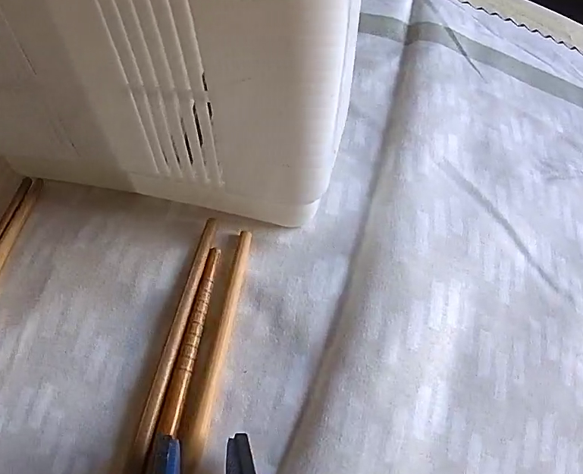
What distance separates the surface at x=136, y=350 from the camera (inches)? Number only. 5.4
From where this photo was taken, how far away is the surface at x=36, y=235 (inches)? Number only. 6.3
Can you tell if the surface at x=540, y=45 is more than 5 in away from the camera? Return a boolean. True
Compute the depth of the surface at x=152, y=132 in camera coordinates. Use inches. Number only. 5.2
Tell me the distance from the viewpoint to the surface at x=368, y=447. Use inches. Number only. 4.9
From this vantage point, how far off is the surface at x=536, y=303 (inches)? Number only. 6.0
